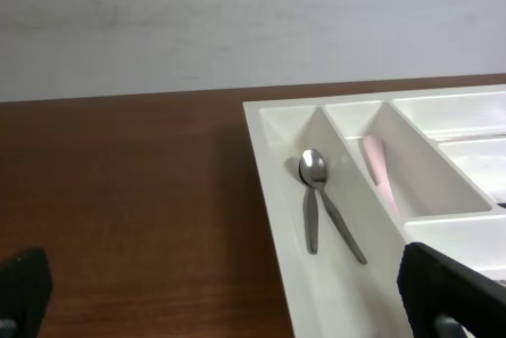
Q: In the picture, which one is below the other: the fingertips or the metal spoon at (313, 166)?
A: The fingertips appear below the metal spoon at (313, 166) in the picture.
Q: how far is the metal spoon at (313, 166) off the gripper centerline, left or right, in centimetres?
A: From here, 9.0 centimetres right.
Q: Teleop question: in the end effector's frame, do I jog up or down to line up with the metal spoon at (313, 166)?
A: Go down.
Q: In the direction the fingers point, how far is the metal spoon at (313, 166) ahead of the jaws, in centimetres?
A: 26.3 centimetres more.
